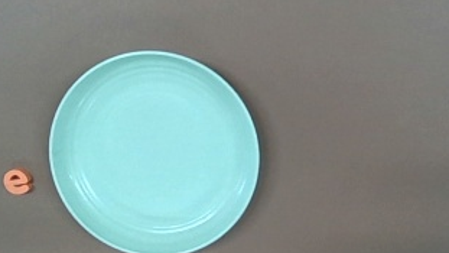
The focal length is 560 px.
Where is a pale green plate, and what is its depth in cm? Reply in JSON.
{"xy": [156, 155], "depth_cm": 54.2}
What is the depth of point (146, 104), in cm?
53.0
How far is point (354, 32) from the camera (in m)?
0.51
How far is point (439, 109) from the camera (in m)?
0.52
